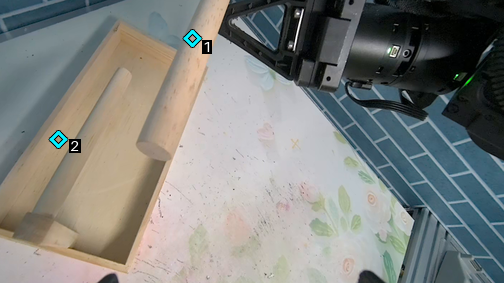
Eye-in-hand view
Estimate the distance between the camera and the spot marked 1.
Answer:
14.3 cm
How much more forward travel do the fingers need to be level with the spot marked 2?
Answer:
21.1 cm
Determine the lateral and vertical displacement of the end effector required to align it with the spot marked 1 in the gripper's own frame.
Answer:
Left: 2.7 cm; up: 7.3 cm
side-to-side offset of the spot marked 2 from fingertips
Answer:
Left: 22.8 cm
